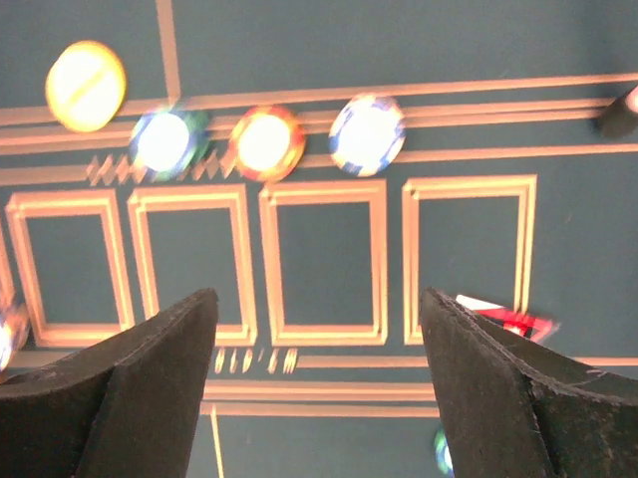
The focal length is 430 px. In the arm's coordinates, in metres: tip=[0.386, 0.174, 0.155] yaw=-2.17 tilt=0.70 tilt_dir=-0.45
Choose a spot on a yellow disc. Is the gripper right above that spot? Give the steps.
Yellow disc: pixel (87, 80)
Spot straight below the gripper: (341, 257)
Offset right in the image ≈ -0.163 m
Offset up in the image ≈ 0.114 m
Image right, in the arm's axes = (cos(yaw), sin(yaw)) = (cos(-2.17), sin(-2.17)) = (-0.564, -0.826)
Image up, in the arm's axes = (-sin(yaw), cos(yaw)) = (0.826, -0.564)
Move = offset right × image right + offset up × image up = -0.163 × (-0.564, -0.826) + 0.114 × (0.826, -0.564) = (0.186, 0.070) m
Goal = tip + move = (0.386, 0.174) + (0.186, 0.070) = (0.572, 0.244) m
Length of the move = √(0.186² + 0.070²) = 0.199 m
Lined up (within 0.02 m)? 0.199 ≥ 0.02, so no
